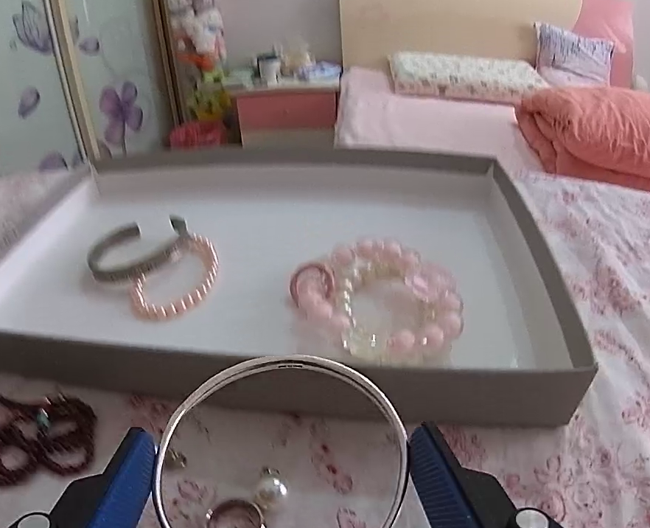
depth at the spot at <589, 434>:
16 cm
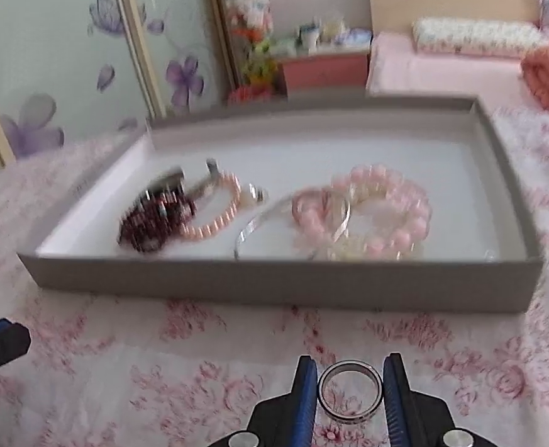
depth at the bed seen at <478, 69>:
128 cm
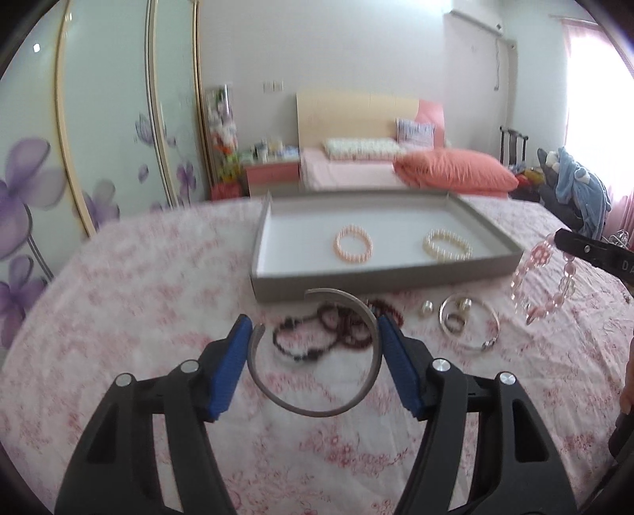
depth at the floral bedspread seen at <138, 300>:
22 cm
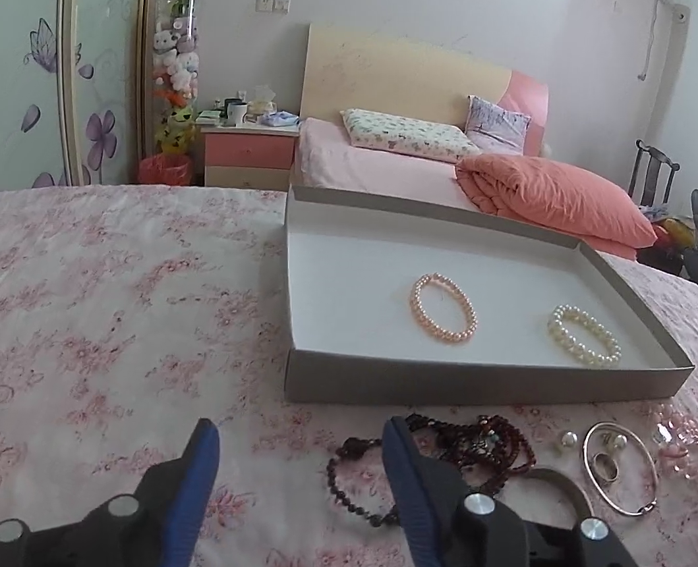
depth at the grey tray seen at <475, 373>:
19 cm
